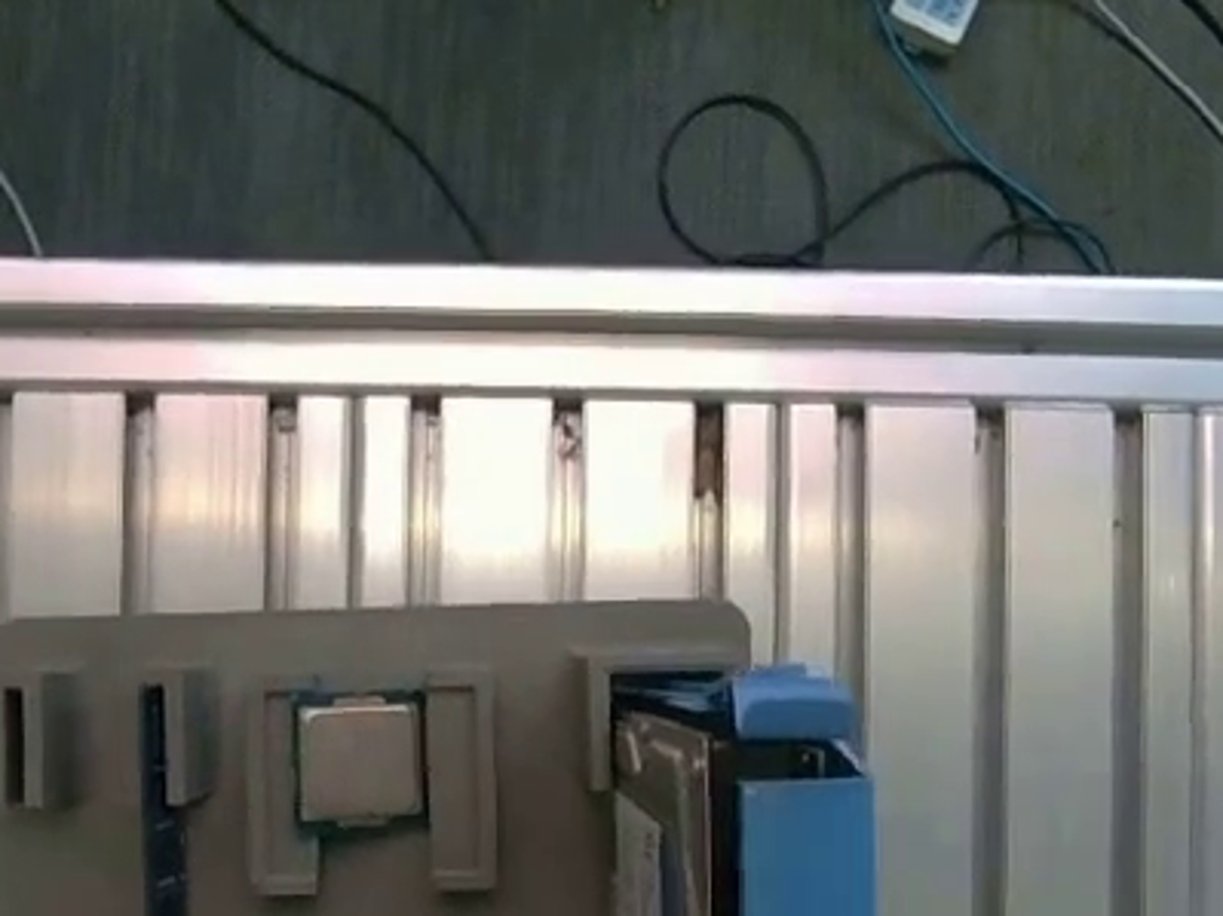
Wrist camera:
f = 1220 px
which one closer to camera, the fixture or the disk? the disk
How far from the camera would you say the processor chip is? roughly 32.0 cm
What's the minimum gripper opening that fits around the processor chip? roughly 3.2 cm
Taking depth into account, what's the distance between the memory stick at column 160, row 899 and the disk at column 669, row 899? roughly 15.3 cm
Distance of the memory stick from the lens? roughly 30.8 cm
